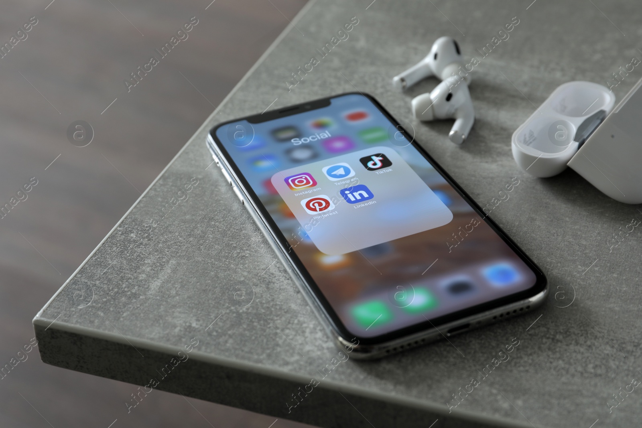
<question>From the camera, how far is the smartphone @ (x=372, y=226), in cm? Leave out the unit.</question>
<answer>31.2</answer>
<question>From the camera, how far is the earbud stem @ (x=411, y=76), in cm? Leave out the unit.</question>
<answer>39.7</answer>
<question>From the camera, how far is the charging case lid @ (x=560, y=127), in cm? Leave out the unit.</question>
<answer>34.8</answer>
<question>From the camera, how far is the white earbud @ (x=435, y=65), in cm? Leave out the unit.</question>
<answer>39.8</answer>
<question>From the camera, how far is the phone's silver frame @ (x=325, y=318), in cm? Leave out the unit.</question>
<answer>28.6</answer>
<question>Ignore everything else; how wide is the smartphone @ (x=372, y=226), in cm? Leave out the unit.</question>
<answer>7.2</answer>
